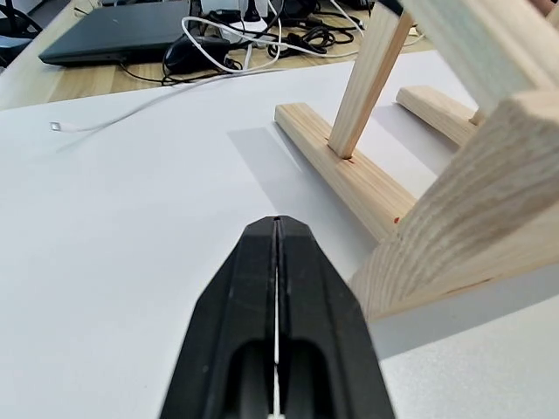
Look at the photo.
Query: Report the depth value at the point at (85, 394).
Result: 5.3 in
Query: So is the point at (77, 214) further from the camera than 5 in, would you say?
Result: yes
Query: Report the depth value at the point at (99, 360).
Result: 5.7 in
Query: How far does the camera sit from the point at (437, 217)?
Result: 3.7 in
